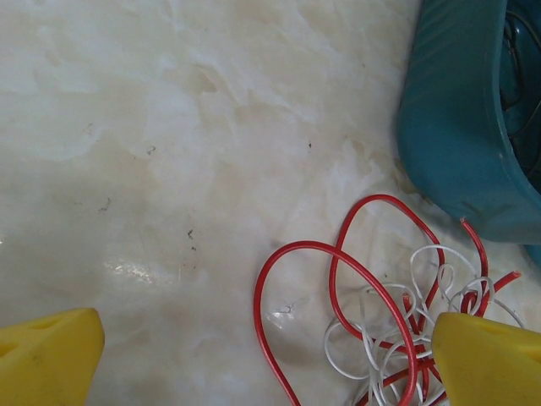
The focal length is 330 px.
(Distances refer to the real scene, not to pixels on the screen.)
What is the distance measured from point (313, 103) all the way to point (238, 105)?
46 millimetres

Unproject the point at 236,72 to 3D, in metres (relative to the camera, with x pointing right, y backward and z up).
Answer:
(-0.014, -0.158, 0.063)

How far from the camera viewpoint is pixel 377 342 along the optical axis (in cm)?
18.0

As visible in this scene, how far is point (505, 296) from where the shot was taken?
0.262 metres

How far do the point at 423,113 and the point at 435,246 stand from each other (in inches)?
3.37

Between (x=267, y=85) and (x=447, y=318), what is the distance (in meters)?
0.128

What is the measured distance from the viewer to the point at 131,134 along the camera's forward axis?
0.424 feet

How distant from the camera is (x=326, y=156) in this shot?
0.181 meters

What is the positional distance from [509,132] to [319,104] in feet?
0.684

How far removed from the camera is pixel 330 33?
19.4 centimetres

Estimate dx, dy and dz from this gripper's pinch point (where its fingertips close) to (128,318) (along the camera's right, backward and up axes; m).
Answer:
(-0.051, -0.027, -0.007)

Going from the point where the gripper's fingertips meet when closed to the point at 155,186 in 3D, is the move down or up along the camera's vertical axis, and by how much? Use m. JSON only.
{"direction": "up", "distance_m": 0.042}

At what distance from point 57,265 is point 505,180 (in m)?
0.194

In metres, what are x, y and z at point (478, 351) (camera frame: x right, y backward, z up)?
(0.049, -0.075, -0.033)

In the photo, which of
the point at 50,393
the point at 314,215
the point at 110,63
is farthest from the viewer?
the point at 314,215

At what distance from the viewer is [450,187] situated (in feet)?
0.615

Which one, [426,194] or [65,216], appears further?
[426,194]

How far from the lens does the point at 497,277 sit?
0.851 feet

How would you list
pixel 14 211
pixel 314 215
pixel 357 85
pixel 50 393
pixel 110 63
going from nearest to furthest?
pixel 50 393, pixel 14 211, pixel 110 63, pixel 314 215, pixel 357 85

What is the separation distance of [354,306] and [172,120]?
13.1 centimetres

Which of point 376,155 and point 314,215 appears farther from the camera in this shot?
point 376,155

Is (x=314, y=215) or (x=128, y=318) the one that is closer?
(x=128, y=318)

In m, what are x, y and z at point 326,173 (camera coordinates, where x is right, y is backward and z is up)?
(0.033, -0.179, 0.017)

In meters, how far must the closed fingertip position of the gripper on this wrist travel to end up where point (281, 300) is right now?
0.063

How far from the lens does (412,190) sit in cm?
21.7

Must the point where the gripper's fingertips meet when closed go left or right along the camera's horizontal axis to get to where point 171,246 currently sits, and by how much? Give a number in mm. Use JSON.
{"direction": "left", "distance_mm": 38}

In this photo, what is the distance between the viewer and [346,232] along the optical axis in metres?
0.177
